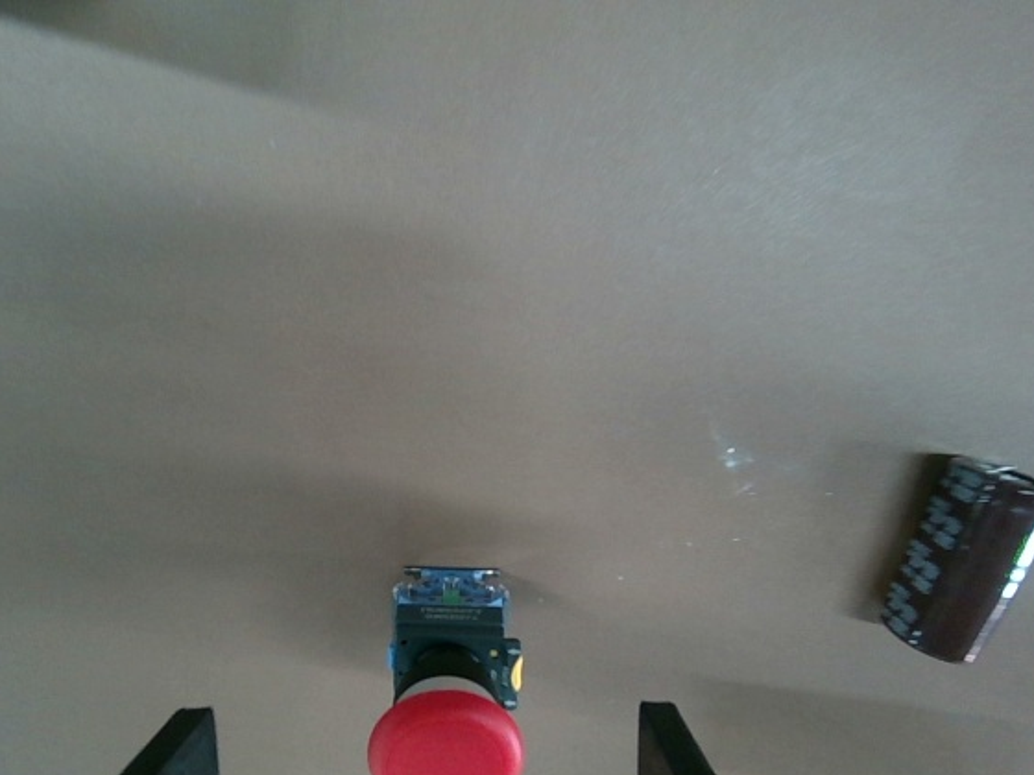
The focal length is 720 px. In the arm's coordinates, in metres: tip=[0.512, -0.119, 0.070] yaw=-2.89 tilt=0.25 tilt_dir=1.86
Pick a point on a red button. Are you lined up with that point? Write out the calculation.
Red button: at (444, 748)
Going straight down, the gripper lands at: (433, 692)
Error right in the image ≈ 0.003 m
Error up in the image ≈ -0.012 m
Image right, in the arm's axes = (cos(yaw), sin(yaw)) = (cos(-2.89), sin(-2.89)) = (-0.969, -0.249)
Image up, in the arm's axes = (-sin(yaw), cos(yaw)) = (0.249, -0.969)
Move = error right × image right + error up × image up = 0.003 × (-0.969, -0.249) + (-0.012) × (0.249, -0.969) = (-0.006, 0.011) m
Goal = tip + move = (0.512, -0.119) + (-0.006, 0.011) = (0.506, -0.108) m
Distance to move = √((-0.006)² + 0.011²) = 0.013 m
Lined up (within 0.02 m)? 0.013 < 0.02, so yes
